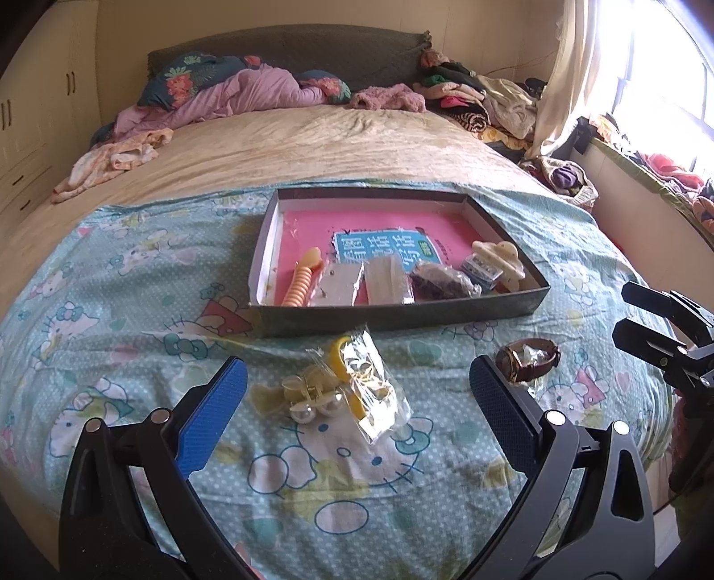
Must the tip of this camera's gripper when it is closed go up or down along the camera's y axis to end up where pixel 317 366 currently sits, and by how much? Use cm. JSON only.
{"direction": "down", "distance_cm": 2.3}

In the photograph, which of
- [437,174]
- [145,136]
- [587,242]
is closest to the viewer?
[587,242]

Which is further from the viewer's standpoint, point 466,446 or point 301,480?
point 466,446

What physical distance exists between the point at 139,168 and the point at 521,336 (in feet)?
3.266

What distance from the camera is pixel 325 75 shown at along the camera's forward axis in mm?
1186

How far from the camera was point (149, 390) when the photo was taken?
16.5 cm

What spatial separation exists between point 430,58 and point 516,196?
1706 mm

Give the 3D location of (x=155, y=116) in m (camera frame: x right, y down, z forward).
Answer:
(-0.958, -0.804, 0.858)

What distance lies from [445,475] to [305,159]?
0.607 m

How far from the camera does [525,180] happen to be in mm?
648

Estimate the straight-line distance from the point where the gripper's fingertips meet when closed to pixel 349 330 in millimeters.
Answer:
94

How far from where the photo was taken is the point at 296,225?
13.88 inches

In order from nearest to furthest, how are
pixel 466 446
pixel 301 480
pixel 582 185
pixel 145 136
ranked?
1. pixel 301 480
2. pixel 466 446
3. pixel 145 136
4. pixel 582 185

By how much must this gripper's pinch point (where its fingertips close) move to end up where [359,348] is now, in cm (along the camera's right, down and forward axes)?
(0.3, 1.2, 6.9)

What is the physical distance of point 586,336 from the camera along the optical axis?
9.64 inches

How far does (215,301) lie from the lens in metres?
0.249

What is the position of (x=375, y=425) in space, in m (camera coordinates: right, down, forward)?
(0.013, 0.095, 0.169)

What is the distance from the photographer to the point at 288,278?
0.278 meters

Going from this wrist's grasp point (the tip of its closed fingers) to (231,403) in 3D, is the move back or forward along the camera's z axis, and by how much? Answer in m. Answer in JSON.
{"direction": "back", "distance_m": 0.040}

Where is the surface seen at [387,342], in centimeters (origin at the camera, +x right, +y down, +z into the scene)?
(2.5, 4.7, 21.7)

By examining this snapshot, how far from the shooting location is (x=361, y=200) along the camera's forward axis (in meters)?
0.388

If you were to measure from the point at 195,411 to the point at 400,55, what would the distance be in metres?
2.215

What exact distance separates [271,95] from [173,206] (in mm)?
1099

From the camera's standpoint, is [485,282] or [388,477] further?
[485,282]

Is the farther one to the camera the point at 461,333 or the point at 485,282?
the point at 485,282

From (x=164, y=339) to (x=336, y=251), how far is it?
0.677 ft

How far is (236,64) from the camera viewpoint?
3.435ft
